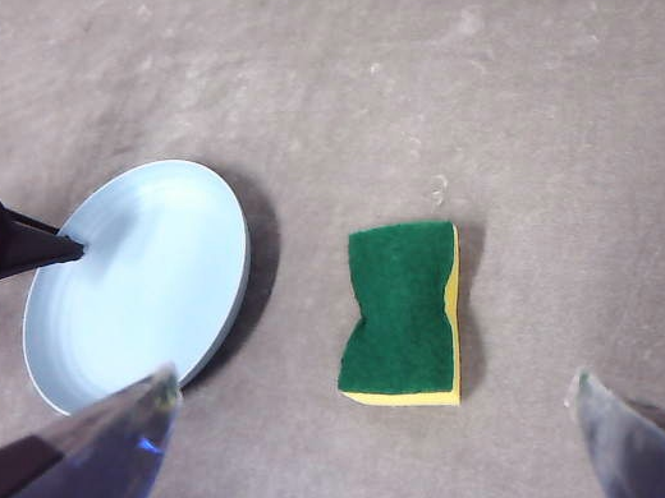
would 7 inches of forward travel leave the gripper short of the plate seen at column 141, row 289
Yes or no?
yes
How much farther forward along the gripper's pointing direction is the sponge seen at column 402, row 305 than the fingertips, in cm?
18.6
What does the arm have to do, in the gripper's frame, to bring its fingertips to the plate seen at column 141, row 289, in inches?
left: 7.1, down: 3.9, forward: 11.8
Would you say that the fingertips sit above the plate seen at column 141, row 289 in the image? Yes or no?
no
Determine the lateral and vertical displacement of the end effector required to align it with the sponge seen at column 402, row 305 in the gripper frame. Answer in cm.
right: 1.2, down: 6.0
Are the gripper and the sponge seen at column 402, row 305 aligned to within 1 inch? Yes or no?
no
